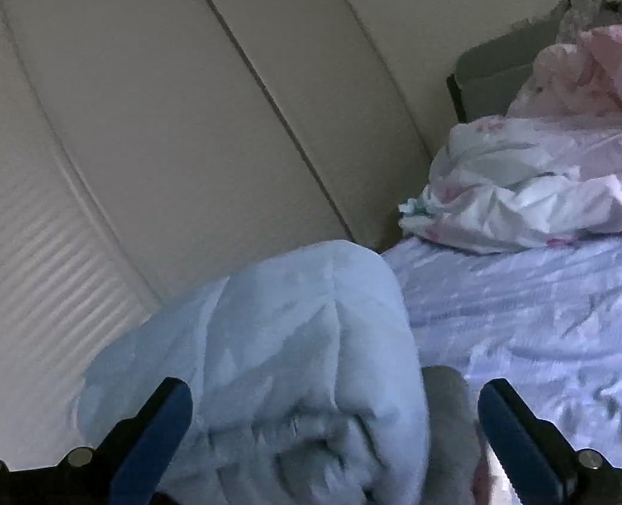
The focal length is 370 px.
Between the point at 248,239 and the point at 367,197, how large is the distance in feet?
2.270

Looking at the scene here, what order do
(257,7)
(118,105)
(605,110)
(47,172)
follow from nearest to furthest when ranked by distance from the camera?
(605,110)
(47,172)
(118,105)
(257,7)

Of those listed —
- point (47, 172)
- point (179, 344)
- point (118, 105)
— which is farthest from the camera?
point (118, 105)

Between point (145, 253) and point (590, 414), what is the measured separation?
1182mm

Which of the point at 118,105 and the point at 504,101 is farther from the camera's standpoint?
the point at 504,101

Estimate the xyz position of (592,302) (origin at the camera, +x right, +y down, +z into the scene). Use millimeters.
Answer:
(369, 62, 375)

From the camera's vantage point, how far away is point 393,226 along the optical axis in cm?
186.3

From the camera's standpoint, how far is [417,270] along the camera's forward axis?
786mm

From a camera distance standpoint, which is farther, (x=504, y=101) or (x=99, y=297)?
(x=504, y=101)

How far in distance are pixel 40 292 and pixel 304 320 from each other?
102.9 cm

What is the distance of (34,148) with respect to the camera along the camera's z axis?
0.850m

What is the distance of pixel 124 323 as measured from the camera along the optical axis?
100.0 cm

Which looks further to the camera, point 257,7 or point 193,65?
point 257,7

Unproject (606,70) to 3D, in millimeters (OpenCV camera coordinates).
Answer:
(588, -386, 493)

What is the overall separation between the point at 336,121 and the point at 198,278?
998mm

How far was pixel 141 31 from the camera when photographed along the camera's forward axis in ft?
3.641

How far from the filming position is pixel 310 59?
162.6 cm

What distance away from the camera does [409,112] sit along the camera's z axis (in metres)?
2.082

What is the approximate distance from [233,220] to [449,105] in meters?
1.411

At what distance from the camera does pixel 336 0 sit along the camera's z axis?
5.919ft

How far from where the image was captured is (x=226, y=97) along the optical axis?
4.402ft

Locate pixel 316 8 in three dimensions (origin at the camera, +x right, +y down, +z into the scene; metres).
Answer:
(0.004, -1.348, 1.691)

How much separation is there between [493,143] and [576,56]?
1.132ft
